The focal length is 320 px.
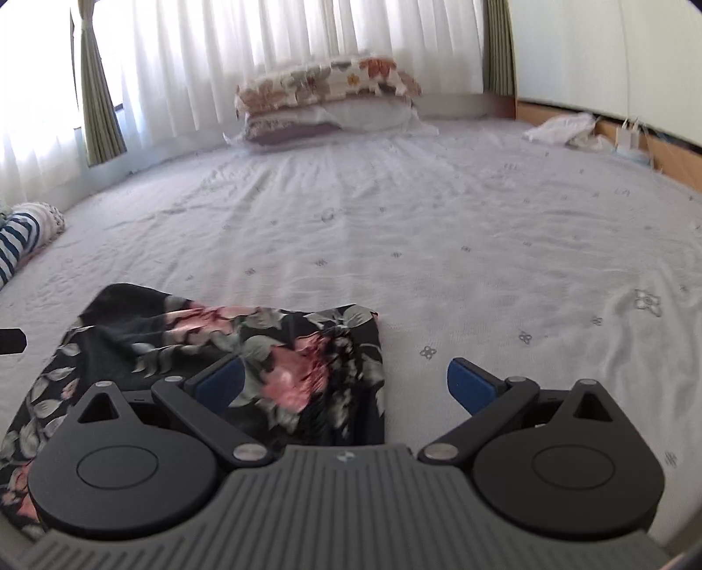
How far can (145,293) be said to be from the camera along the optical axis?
0.987 feet

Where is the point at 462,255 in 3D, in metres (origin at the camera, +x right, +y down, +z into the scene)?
(0.129, -0.025, 0.351)

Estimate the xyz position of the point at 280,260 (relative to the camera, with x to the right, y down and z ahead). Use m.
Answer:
(-0.079, -0.021, 0.387)

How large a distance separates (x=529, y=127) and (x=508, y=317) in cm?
129.9

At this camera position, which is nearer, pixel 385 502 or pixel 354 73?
pixel 385 502

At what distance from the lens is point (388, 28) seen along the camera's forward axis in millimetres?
1299

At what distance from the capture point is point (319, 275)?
13.77 inches

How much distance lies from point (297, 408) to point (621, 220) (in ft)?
1.716

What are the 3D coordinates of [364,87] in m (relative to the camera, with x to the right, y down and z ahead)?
(0.066, -0.702, 1.058)

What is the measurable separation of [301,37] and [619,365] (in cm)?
172.7

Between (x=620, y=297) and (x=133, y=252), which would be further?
(x=133, y=252)

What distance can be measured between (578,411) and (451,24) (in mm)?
1889

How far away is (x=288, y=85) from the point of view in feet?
3.421

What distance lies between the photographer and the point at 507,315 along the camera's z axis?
259 millimetres

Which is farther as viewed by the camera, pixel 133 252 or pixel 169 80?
pixel 169 80

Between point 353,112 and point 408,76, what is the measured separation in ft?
0.816

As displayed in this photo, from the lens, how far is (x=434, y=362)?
8.96 inches

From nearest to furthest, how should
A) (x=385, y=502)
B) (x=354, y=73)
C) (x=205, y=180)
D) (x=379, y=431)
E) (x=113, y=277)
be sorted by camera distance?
1. (x=385, y=502)
2. (x=379, y=431)
3. (x=113, y=277)
4. (x=205, y=180)
5. (x=354, y=73)

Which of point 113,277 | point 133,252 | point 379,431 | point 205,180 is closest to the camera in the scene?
point 379,431

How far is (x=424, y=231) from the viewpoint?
16.35 inches

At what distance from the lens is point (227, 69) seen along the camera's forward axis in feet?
4.434

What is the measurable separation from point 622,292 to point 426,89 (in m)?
1.574

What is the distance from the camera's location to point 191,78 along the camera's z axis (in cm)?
132.7
